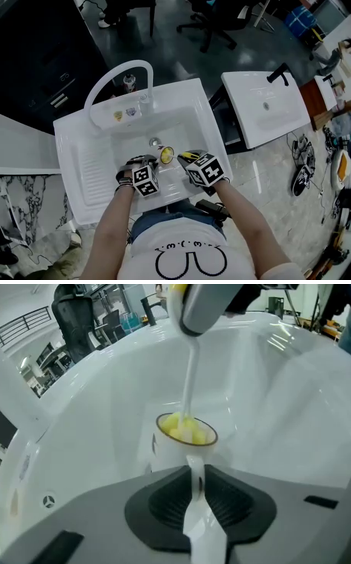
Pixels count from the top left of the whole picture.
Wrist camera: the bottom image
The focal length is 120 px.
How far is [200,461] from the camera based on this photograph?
0.351 ft

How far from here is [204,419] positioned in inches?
9.23

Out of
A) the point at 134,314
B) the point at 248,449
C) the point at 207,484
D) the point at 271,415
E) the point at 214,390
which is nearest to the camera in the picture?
the point at 207,484

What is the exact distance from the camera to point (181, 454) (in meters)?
0.116

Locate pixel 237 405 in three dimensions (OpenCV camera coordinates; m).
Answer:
(0.122, -0.035, 0.205)

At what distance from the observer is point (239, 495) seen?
6.0 cm

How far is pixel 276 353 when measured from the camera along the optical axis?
9.5cm

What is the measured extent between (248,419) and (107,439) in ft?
0.843

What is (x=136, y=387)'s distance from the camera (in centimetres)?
27.4

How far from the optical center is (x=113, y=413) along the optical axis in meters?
0.228

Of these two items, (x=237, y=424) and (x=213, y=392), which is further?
(x=213, y=392)

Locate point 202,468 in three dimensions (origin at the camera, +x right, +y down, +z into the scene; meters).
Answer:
(0.025, 0.043, 0.104)

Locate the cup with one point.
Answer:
[185, 440]

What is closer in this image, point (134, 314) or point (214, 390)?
point (214, 390)

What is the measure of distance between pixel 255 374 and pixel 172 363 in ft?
0.537

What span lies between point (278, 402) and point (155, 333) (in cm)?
26.7

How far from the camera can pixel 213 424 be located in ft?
0.731

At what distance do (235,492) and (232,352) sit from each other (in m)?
0.225
